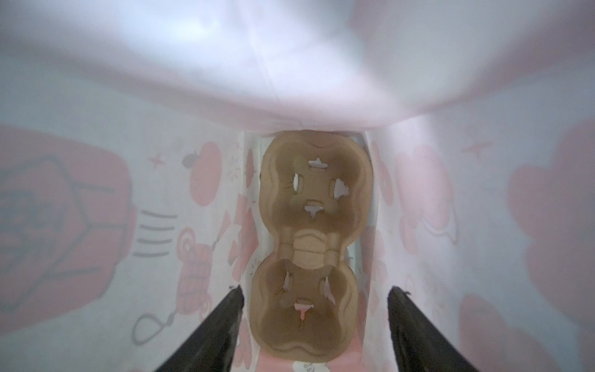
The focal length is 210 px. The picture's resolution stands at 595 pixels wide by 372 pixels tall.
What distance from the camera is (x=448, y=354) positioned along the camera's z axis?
0.061 m

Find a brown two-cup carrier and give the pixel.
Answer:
(308, 241)

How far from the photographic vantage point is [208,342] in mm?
62

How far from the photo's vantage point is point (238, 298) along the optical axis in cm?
8.7

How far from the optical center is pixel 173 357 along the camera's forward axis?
0.056m

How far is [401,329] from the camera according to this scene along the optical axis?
0.080m

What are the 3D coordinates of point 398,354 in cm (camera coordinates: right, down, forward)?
(3.3, 6.5, 8.2)

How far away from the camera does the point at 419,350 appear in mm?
68

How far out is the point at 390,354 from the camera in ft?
0.473

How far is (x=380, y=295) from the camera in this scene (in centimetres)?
16.0

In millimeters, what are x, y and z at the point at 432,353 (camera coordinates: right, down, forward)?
(35, 49, 62)
